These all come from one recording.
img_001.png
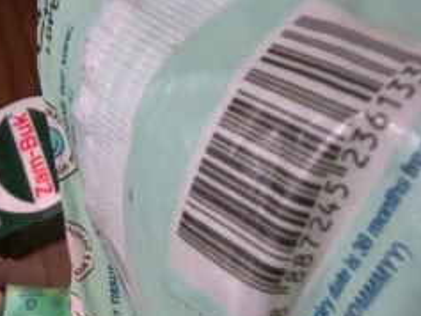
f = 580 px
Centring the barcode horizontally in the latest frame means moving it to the left.
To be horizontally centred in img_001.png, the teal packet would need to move left.
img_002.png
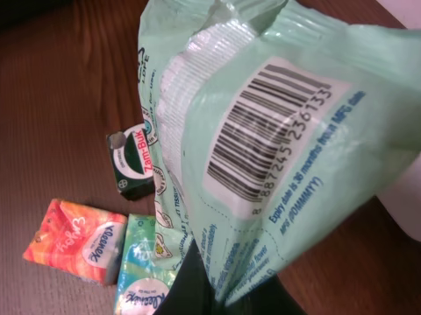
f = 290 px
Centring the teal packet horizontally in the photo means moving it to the left.
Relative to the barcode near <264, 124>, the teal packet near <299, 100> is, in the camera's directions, 0.3 in right, 0.2 in up and 0.0 in back.
